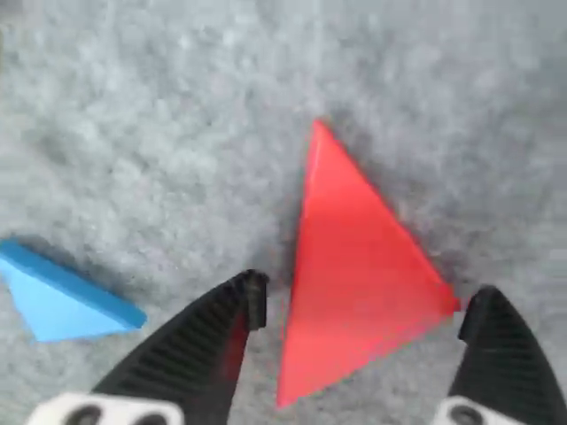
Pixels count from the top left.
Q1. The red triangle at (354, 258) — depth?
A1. The depth is 111 millimetres.

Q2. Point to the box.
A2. I can't tell, because I don't see any box.

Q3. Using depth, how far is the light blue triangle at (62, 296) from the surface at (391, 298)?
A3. My estimate is 97 millimetres.

